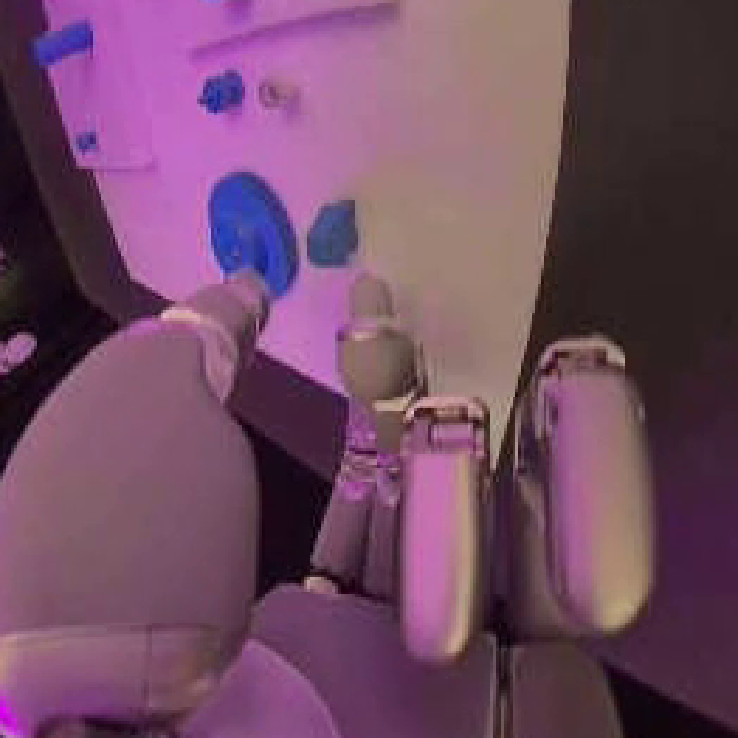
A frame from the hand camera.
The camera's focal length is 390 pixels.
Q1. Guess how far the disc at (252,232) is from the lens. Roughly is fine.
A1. 18 cm.

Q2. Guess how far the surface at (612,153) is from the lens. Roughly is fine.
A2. 10 cm.

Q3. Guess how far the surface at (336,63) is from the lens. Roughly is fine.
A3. 13 cm.

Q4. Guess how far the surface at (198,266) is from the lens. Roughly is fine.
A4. 27 cm.

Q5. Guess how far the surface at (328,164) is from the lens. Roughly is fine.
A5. 16 cm.

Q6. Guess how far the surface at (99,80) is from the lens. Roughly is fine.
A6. 20 cm.

